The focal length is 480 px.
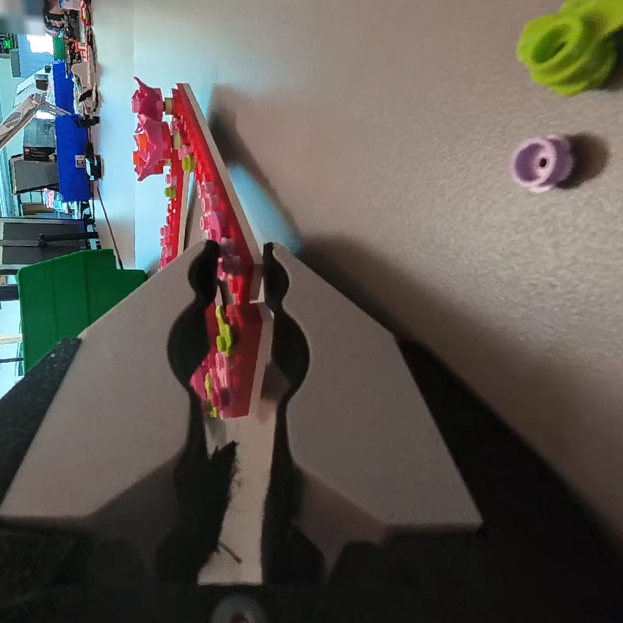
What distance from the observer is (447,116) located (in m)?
0.089

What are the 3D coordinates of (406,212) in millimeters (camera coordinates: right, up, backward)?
(18, 20, -101)

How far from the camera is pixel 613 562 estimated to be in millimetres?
72

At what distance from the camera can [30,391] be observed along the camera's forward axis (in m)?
0.076

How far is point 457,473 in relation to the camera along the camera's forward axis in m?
0.075

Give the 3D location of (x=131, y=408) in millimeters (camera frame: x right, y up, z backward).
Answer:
(-31, -16, -76)

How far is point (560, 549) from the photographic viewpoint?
6.8 centimetres

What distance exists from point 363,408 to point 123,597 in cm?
4.6

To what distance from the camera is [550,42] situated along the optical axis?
6.5 centimetres

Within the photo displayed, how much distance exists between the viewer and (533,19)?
0.242 ft

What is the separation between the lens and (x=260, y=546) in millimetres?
199

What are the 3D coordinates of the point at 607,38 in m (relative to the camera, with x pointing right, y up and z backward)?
(0.034, 0.032, -0.061)

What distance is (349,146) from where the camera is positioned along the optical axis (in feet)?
0.382
